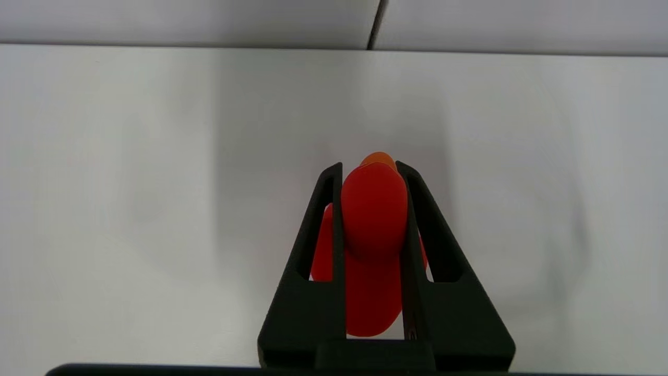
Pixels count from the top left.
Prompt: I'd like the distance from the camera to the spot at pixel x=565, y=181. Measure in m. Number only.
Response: 0.181

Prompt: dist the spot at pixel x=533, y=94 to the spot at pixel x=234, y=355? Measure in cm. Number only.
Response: 20.6

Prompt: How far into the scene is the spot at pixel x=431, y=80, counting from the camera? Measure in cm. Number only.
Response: 18.5

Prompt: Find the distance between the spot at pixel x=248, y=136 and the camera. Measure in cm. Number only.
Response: 16.8

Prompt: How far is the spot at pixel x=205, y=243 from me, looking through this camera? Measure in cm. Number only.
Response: 15.5

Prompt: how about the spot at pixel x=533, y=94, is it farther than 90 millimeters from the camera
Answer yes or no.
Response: yes

